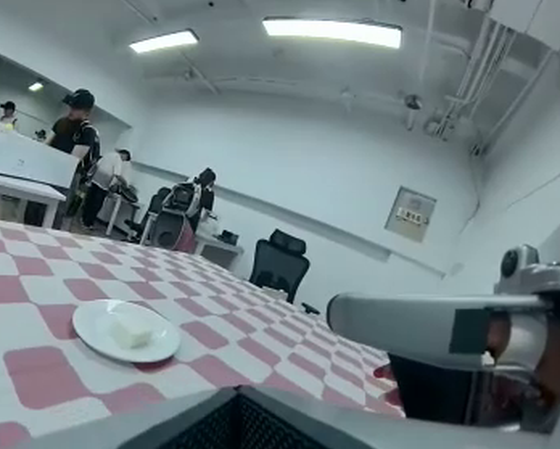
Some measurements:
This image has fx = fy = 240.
The vector from pixel (279, 248) to the plate at (126, 332) has a length of 1.9 meters.
From the lens, pixel (279, 248) is about 2.2 meters away.
Looking at the plate at (126, 332) and pixel (258, 98), the one further back is pixel (258, 98).
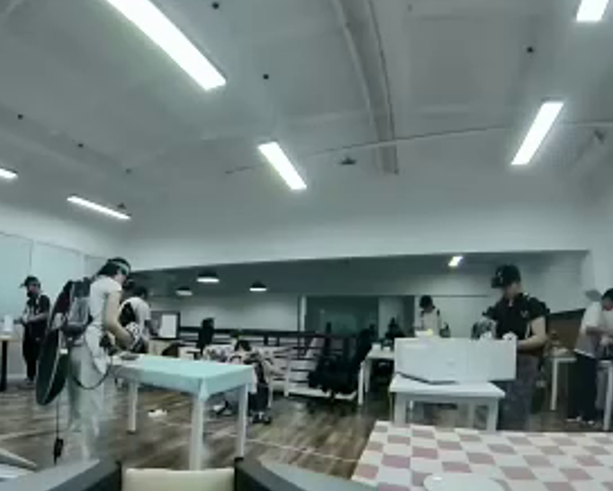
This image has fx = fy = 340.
The vector from pixel (264, 224) to pixel (458, 453) has a length of 5.0 meters.
From the lens, pixel (276, 248) is about 5.5 meters away.
Looking at pixel (158, 404) and pixel (316, 264), the one further back is pixel (316, 264).
